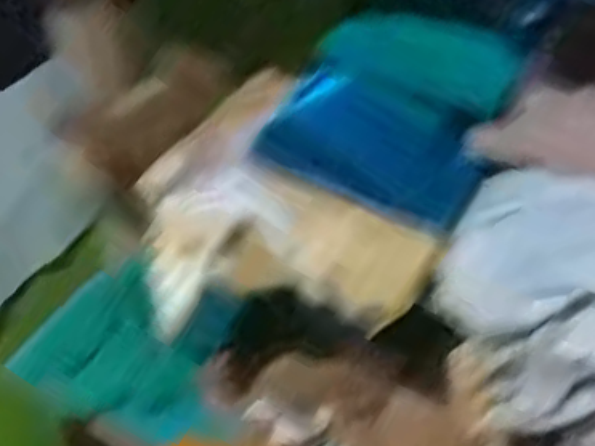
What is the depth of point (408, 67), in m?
0.66
